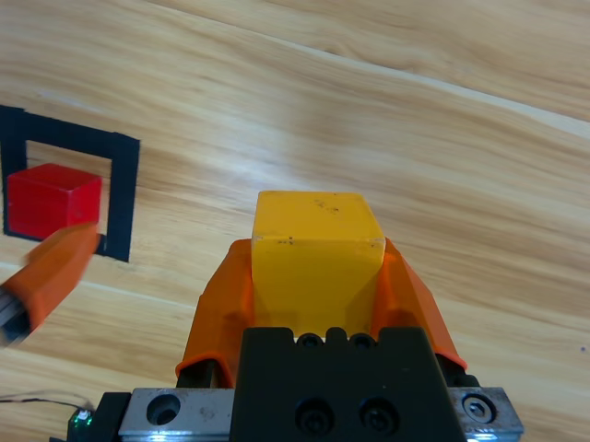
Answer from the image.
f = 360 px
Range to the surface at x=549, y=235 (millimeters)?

276 millimeters.

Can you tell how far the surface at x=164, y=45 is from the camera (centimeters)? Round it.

23 centimeters.

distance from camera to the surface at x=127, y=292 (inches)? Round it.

12 inches.

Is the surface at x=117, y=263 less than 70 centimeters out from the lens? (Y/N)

Y.

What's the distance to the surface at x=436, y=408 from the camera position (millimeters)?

65 millimeters.

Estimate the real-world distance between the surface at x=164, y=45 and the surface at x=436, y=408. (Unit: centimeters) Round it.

25 centimeters.

